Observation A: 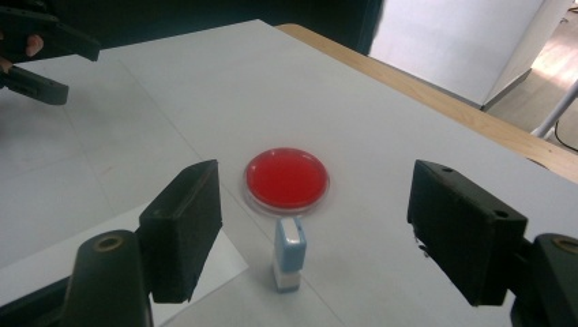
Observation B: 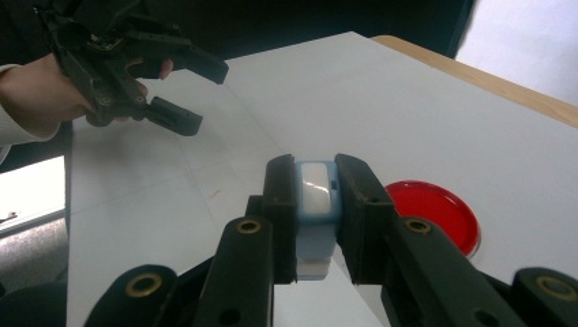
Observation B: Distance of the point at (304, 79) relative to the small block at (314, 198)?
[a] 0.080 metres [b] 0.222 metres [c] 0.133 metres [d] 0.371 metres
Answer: [d] 0.371 metres
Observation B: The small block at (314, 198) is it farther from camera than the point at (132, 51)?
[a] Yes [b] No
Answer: [b] No
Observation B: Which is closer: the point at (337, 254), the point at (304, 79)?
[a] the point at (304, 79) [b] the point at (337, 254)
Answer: [b] the point at (337, 254)
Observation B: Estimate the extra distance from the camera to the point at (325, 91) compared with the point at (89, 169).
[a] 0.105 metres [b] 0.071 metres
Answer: [a] 0.105 metres
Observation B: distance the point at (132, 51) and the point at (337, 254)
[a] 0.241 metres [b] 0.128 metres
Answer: [a] 0.241 metres
